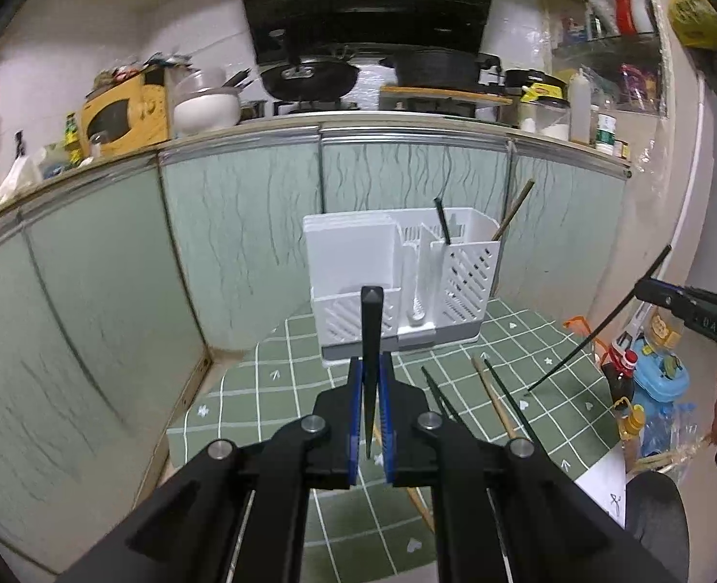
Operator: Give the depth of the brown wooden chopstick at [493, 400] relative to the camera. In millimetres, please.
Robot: Approx. 324 millimetres.
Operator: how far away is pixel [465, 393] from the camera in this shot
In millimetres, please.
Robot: Approx. 342 millimetres.
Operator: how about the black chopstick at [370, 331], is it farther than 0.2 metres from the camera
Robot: No.
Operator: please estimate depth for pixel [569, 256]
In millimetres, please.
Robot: Approx. 700 millimetres.
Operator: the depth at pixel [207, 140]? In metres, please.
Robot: Approx. 0.592 metres.
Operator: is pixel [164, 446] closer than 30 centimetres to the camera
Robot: No.
